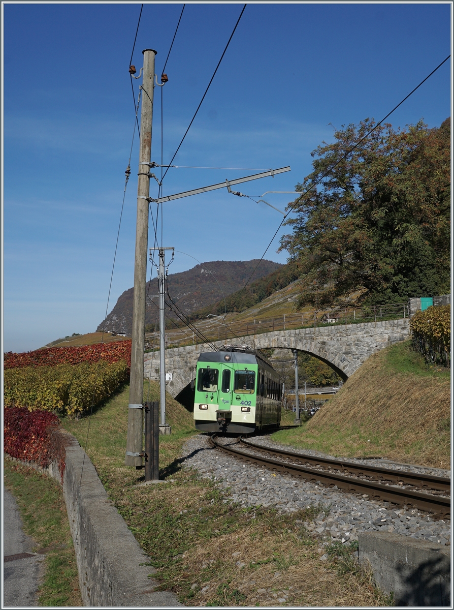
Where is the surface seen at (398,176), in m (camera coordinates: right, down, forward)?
(9.73, -7.26, 28.53)

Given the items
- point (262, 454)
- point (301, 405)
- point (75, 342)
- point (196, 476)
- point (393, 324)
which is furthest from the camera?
point (301, 405)

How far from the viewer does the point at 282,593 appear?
386 cm

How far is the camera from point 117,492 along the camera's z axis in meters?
7.95

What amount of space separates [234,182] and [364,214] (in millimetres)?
22818

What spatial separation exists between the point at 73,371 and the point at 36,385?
1.93 meters

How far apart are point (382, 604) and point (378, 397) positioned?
14.6 m

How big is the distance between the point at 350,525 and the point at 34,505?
7093 mm

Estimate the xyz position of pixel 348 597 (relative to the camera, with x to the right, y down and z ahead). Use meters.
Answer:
(0.89, 2.14, 3.69)

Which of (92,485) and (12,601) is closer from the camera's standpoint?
(12,601)

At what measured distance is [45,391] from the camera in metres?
15.6

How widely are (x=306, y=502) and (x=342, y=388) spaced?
636 inches

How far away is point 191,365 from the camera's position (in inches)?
1193

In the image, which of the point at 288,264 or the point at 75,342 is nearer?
the point at 288,264

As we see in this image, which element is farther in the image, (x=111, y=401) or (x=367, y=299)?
(x=367, y=299)

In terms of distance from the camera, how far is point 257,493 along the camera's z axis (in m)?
7.38

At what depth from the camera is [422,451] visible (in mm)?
12203

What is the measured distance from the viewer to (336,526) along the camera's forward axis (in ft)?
17.5

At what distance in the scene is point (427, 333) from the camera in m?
17.9

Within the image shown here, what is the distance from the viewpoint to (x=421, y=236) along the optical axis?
2836 cm

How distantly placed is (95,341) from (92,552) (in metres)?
37.9

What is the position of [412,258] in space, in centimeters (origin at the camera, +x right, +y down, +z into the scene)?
(1038, -261, 2827)

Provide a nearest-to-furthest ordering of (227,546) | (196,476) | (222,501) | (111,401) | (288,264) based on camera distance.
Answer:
1. (227,546)
2. (222,501)
3. (196,476)
4. (111,401)
5. (288,264)
